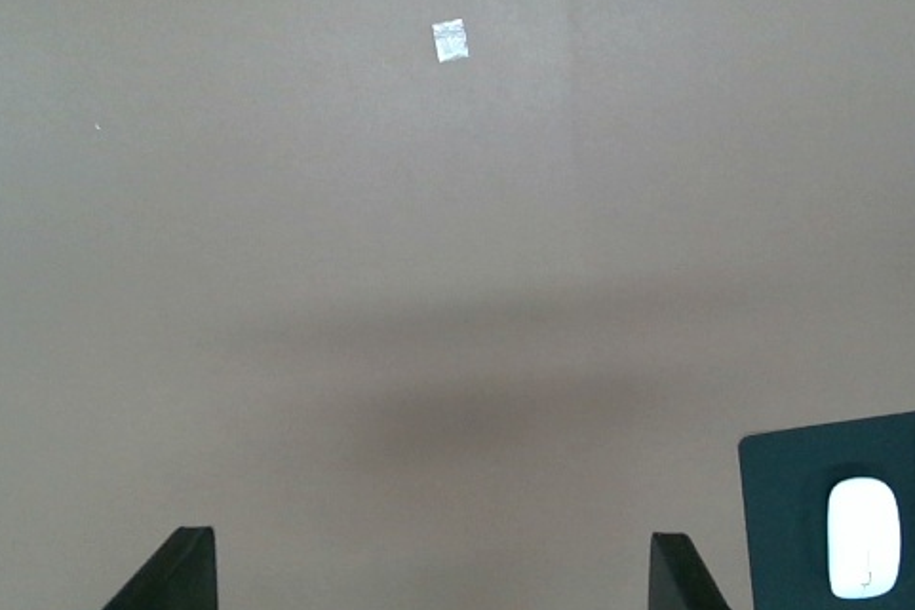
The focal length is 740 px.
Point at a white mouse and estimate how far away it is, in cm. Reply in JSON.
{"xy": [862, 508], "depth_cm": 62.2}
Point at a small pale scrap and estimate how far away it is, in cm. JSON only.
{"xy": [447, 33], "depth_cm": 57.7}
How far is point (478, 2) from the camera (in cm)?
57.3
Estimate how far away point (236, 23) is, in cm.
57.9
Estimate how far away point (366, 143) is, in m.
0.592
